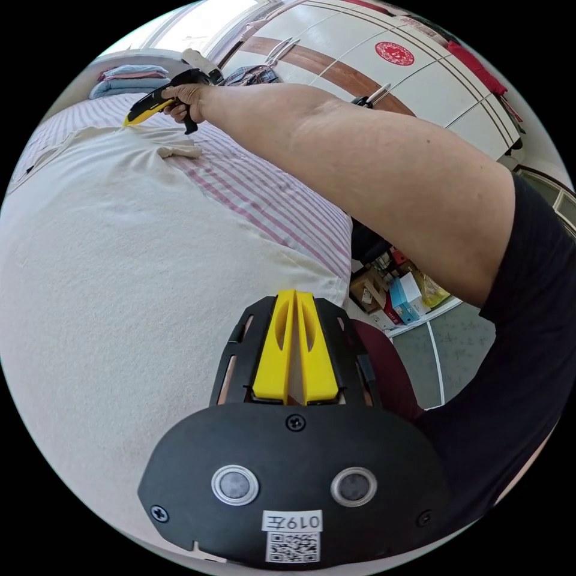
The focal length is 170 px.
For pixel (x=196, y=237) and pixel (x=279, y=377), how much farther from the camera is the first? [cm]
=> 10.7
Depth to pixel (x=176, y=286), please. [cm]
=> 13.6
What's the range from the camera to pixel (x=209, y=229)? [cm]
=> 19.1
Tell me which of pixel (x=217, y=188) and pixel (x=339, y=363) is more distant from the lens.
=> pixel (x=217, y=188)
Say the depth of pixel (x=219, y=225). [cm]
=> 20.3
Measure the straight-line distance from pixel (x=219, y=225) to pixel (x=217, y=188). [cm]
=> 11.5
